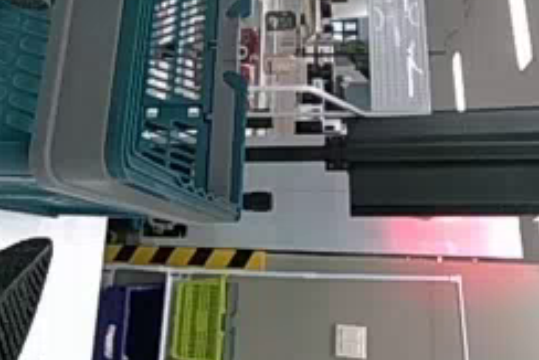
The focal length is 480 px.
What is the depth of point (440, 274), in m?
2.005
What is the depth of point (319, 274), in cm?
190.8
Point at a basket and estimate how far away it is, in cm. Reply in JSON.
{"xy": [197, 339], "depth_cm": 182.5}
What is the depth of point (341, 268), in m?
2.112
